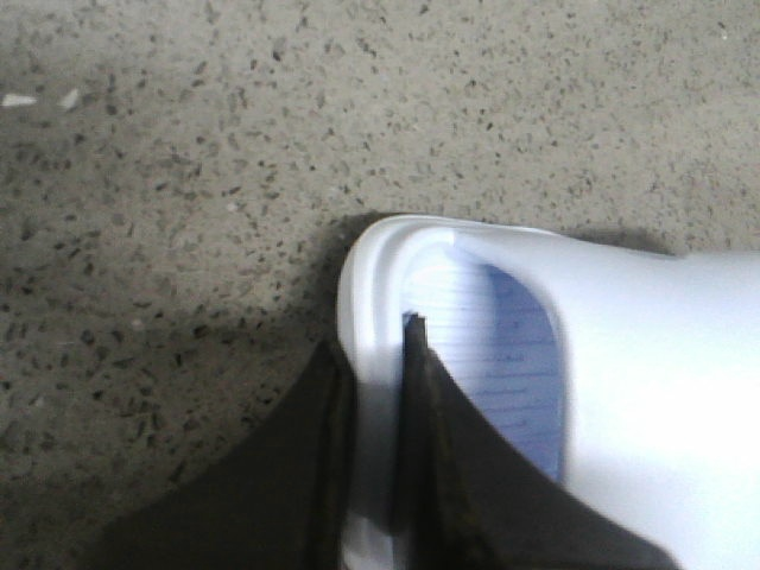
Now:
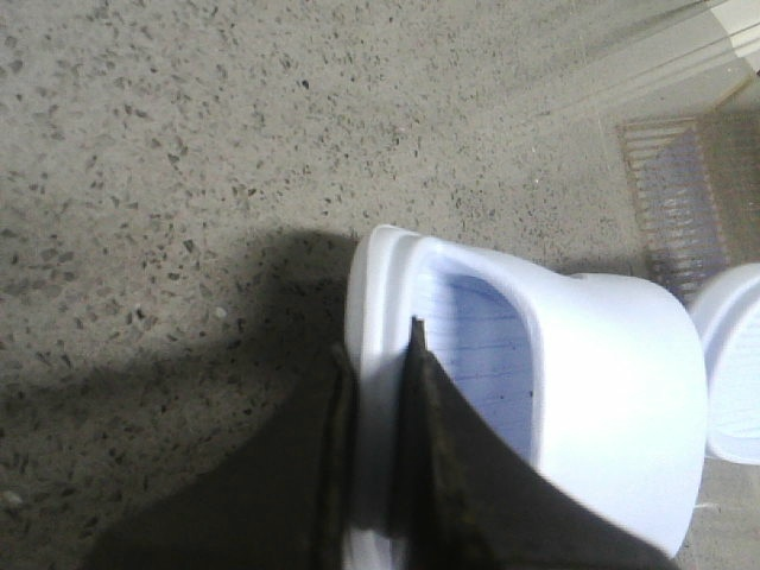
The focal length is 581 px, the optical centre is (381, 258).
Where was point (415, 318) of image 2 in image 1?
moved
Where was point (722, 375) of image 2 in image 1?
out of view
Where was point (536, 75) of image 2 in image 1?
out of view
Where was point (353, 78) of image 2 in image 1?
out of view
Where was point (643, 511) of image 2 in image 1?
out of view
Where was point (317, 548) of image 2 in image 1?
on the gripper
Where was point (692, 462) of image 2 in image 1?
out of view
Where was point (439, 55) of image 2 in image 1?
out of view
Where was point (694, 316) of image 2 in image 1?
out of view
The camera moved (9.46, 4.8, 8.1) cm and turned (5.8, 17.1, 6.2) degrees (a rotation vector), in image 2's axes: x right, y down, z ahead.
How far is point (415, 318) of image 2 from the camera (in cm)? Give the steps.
In image 1: it moved, so can't triangulate
Depth by eye ≈ 12.9 cm
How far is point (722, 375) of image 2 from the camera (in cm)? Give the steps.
In image 1: out of view, so can't triangulate
Depth by eye ≈ 26.2 cm
